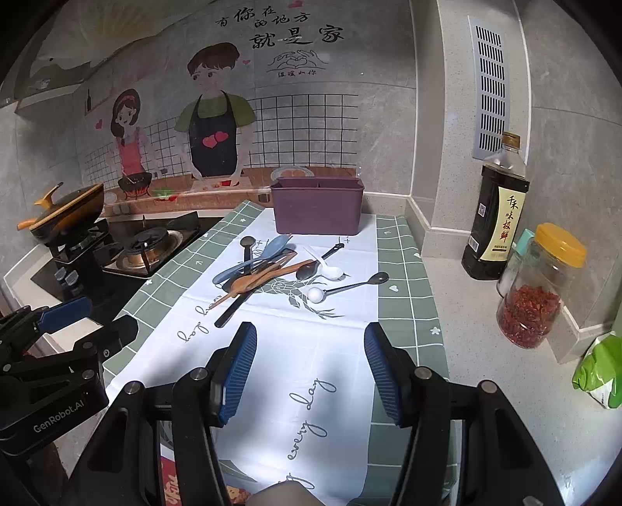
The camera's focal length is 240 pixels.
Query: Would lifting the soy sauce bottle near (x=504, y=181) straight up in the picture leave it on the left side of the image?
Result: no
Query: Suppose the picture is shown in a mirror. Does the soy sauce bottle near (x=504, y=181) then appear on the right?
Result: no
